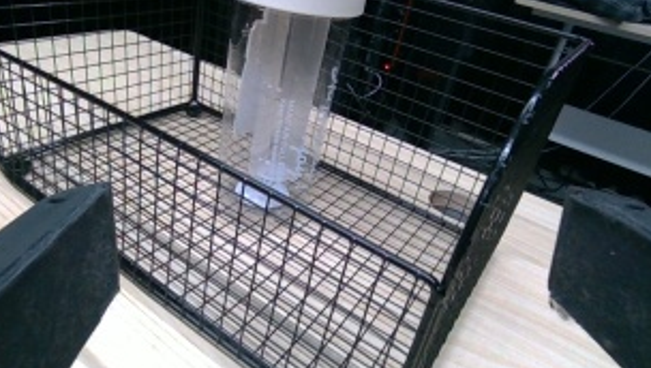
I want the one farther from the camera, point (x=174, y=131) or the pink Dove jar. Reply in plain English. I can't find the pink Dove jar in this picture.
At which pixel can you see a lidded jar, and how far away, in millimetres? (x=290, y=90), 276mm
